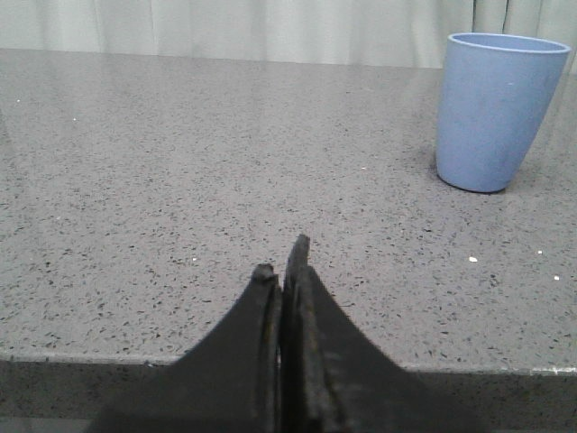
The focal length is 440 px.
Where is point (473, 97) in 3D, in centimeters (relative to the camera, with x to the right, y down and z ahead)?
(12.5, -6.7, 30.1)

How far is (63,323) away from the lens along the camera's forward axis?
20.2 centimetres

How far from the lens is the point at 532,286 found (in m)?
0.239

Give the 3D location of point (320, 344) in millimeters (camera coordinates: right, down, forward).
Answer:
(6, 26, 79)

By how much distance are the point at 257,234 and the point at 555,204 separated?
0.222 m

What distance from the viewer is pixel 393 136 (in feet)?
1.462

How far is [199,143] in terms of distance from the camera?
40.6 cm

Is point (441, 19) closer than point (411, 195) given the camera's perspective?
No

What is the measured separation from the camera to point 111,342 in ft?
0.634

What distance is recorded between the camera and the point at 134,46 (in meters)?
0.751

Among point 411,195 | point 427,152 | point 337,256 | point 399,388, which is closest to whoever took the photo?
point 399,388

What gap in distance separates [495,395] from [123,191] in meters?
0.257

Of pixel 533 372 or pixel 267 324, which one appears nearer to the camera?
pixel 267 324

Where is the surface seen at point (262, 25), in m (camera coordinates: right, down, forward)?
(-0.044, -0.283, 0.737)

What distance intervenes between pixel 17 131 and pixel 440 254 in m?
0.387

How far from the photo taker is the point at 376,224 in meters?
0.290

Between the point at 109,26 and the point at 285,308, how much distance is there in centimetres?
75.6

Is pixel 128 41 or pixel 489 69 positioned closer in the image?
pixel 489 69

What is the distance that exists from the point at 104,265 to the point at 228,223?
3.06 inches

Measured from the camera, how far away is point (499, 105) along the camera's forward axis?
0.970 ft

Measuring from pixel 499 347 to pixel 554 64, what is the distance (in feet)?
0.612

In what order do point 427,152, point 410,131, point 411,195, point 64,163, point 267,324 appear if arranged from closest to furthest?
point 267,324 < point 411,195 < point 64,163 < point 427,152 < point 410,131

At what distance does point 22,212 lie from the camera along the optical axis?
28.6 cm
